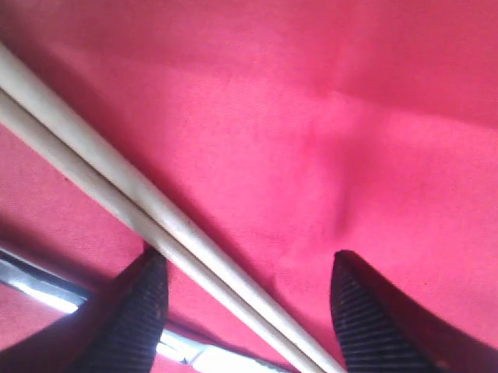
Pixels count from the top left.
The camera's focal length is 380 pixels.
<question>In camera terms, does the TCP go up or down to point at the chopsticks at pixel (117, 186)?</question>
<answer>Up</answer>
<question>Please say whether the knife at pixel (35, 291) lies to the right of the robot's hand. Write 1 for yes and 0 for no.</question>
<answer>0</answer>
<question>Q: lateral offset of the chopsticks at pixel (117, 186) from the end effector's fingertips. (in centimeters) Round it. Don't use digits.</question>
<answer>Left four centimetres</answer>
